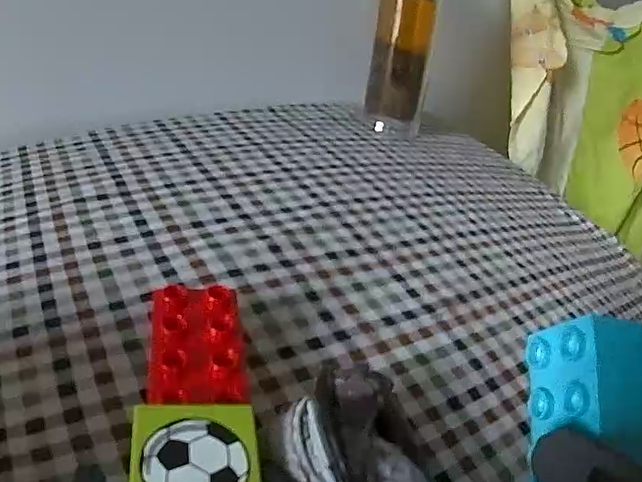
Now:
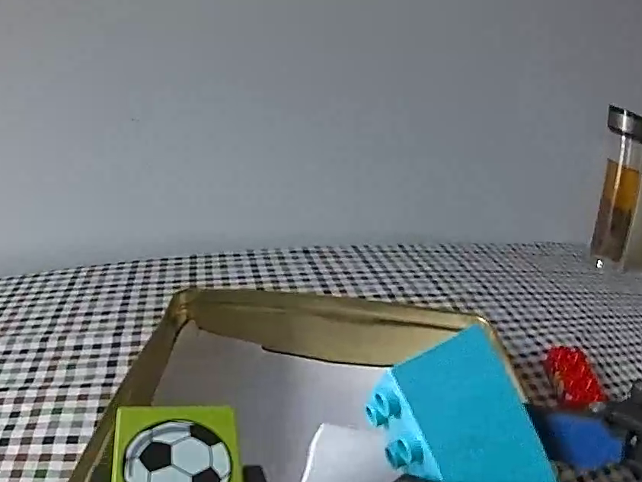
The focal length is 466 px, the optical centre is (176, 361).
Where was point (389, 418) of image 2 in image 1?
moved
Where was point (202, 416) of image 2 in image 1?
moved
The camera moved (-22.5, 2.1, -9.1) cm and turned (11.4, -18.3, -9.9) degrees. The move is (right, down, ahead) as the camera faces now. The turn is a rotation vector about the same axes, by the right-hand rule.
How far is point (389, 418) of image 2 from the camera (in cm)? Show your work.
Match in image 1: it moved, so can't triangulate
Depth ≈ 12.8 cm
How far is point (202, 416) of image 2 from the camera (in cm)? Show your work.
Match in image 1: it moved, so can't triangulate
Depth ≈ 11.9 cm
